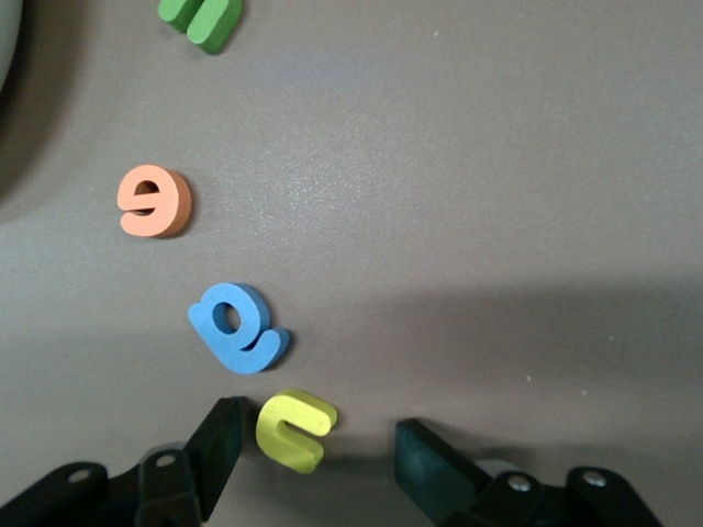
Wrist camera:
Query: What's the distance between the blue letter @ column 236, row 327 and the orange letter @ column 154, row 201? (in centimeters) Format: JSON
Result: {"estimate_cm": 5.4}
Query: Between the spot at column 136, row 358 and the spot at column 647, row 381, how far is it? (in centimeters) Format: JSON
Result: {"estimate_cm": 17.5}
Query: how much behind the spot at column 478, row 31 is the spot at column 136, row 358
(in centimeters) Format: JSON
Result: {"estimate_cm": 3.0}
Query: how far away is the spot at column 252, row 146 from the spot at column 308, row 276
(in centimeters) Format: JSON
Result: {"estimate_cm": 5.0}
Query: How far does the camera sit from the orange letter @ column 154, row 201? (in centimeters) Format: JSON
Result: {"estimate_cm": 15.0}
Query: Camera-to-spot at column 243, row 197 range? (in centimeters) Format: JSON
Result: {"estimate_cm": 15.2}
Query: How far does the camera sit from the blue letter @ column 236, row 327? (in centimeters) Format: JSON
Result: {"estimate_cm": 15.3}
